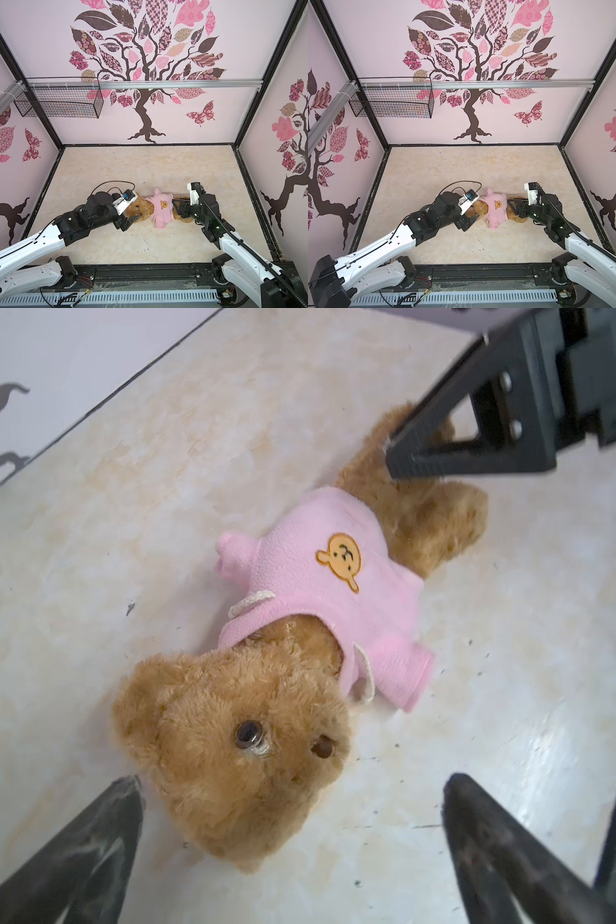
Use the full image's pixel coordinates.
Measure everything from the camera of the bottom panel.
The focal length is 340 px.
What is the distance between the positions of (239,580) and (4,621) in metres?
0.288

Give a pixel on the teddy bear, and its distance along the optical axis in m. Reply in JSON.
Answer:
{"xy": [233, 735], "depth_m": 0.180}

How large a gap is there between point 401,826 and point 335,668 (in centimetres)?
11.9

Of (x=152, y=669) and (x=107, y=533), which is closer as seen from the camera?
(x=152, y=669)

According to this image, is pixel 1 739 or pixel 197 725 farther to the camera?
pixel 1 739

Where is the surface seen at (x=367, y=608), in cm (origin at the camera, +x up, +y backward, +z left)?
(0.5, -24.3, -4.1)

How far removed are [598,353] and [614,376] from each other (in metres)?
0.012

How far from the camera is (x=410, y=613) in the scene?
0.274 meters

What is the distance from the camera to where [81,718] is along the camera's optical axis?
0.977 feet

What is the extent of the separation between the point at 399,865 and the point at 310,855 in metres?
0.060

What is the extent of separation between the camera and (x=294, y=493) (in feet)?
1.281

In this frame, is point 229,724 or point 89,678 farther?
point 89,678

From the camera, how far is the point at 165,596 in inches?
13.53

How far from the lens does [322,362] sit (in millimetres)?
493

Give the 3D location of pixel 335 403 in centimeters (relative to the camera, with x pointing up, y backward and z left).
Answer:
(26.6, -45.2, -3.6)

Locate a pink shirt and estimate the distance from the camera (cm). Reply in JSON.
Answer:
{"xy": [322, 575], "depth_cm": 22.6}

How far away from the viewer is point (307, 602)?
0.713 feet

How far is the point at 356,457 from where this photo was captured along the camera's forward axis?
0.263 m

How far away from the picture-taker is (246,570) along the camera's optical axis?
0.238 metres
